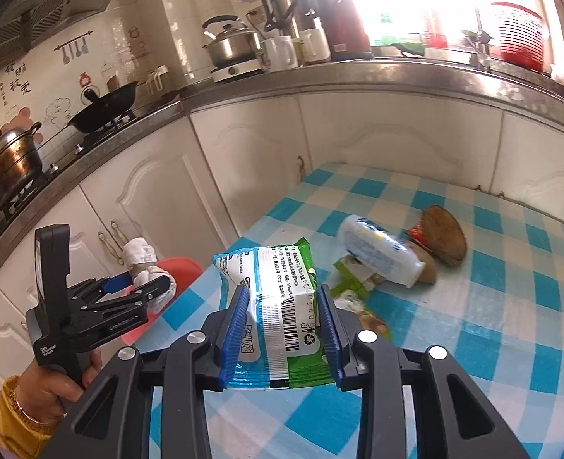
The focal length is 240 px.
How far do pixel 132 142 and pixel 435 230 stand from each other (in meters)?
0.735

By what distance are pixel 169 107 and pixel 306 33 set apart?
45.2 centimetres

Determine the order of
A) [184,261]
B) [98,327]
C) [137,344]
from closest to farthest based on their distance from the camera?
[98,327]
[137,344]
[184,261]

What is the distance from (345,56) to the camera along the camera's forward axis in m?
0.590

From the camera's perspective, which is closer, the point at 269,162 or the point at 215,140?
the point at 269,162

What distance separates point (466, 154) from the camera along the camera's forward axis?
0.313 metres

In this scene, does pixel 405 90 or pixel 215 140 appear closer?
pixel 405 90

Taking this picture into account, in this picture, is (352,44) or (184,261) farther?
(352,44)

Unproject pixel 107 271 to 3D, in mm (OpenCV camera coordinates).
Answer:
(-535, 126, 581)

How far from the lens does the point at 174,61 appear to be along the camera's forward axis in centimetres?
80.4

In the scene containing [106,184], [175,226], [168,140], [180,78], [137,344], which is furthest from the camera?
[180,78]

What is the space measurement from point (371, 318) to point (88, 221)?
70.4 centimetres

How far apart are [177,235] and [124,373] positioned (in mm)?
788

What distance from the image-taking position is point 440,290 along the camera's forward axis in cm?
21.9

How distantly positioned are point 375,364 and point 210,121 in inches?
28.97

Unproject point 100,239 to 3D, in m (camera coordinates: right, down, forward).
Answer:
(-0.527, 0.027, 0.547)

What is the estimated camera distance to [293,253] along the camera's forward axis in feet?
0.469

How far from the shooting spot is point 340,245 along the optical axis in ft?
1.018

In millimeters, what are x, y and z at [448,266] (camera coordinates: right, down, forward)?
(204, 44, 239)

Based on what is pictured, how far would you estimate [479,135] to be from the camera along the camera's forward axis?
276 mm

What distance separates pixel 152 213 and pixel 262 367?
714 millimetres

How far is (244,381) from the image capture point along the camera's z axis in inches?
3.80

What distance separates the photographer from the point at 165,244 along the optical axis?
74.5cm
